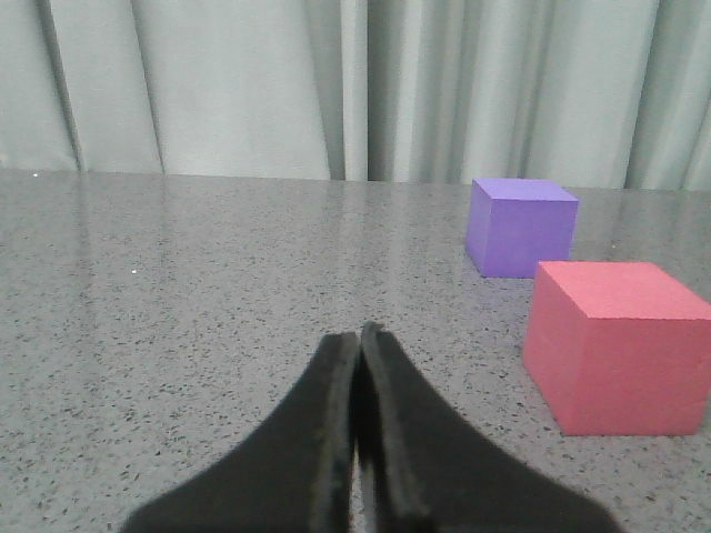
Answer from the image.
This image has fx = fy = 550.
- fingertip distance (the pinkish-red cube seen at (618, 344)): 16 centimetres
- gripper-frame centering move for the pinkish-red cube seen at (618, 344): right 11 centimetres / down 5 centimetres
